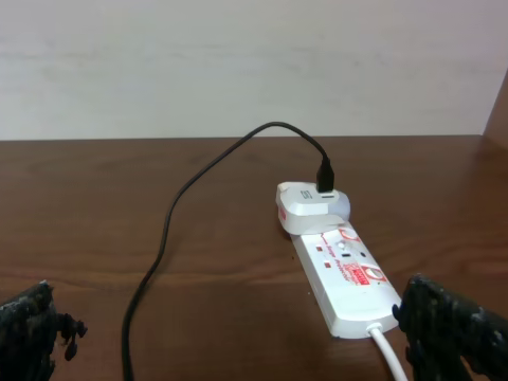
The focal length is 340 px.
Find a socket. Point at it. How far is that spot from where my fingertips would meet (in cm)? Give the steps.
Where the fingertips would meet: pixel (219, 315), depth ≈ 9.5 cm
Socket: pixel (339, 272), depth ≈ 30.6 cm
Ahead = object depth - fingertip depth = 30.6 - 9.5 = 21.1 cm
Right of the fingertips ≈ 10.7 cm
Down from the fingertips ≈ 4.0 cm
Total distance = √(ahead² + right² + down²) = √(21.1² + 10.7² + 4.0²) = 24.0 cm
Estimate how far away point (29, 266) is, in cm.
34.4
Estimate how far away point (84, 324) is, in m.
0.288
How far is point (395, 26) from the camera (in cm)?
55.2
